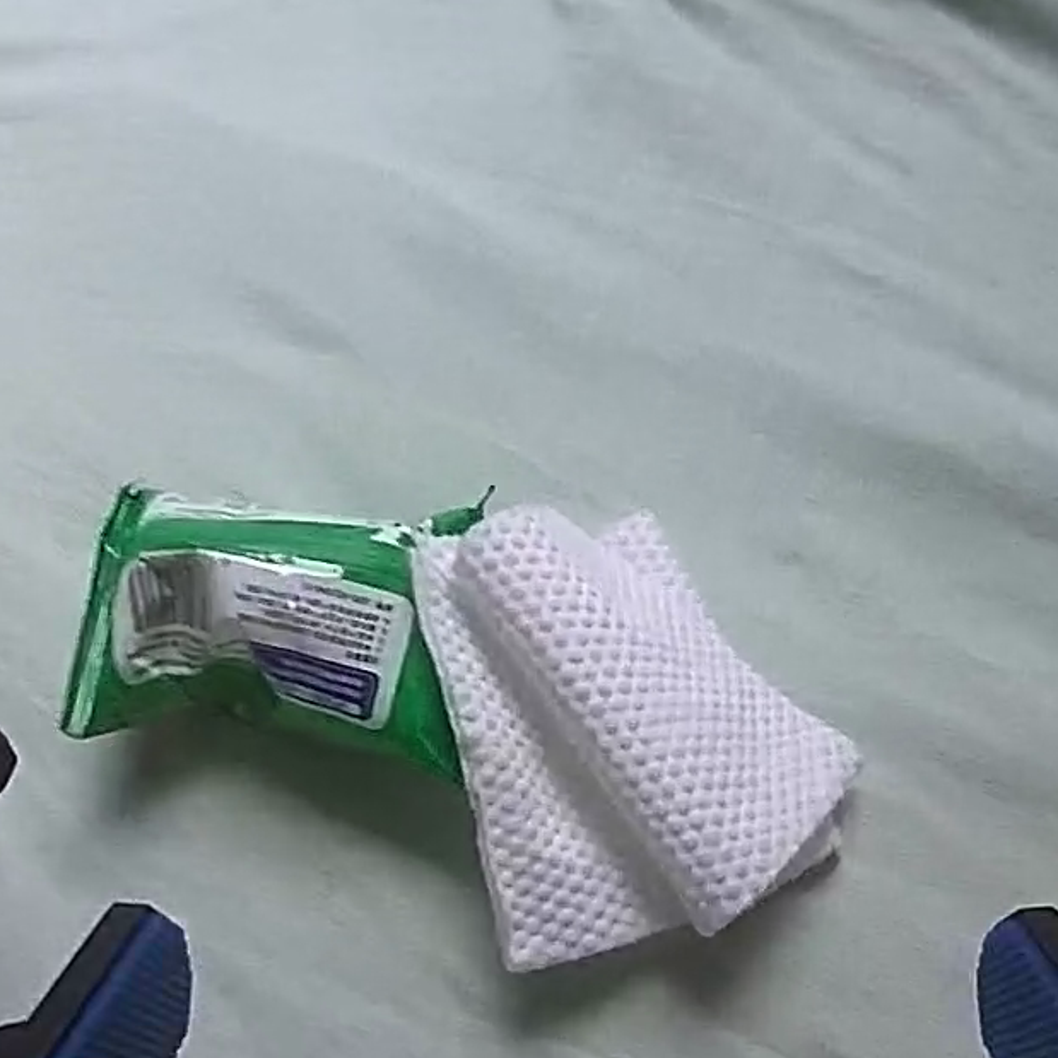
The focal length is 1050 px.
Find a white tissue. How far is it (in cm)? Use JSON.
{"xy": [643, 781], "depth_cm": 21.0}
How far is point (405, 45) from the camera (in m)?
0.348
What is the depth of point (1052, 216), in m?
0.297
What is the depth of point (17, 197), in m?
0.335
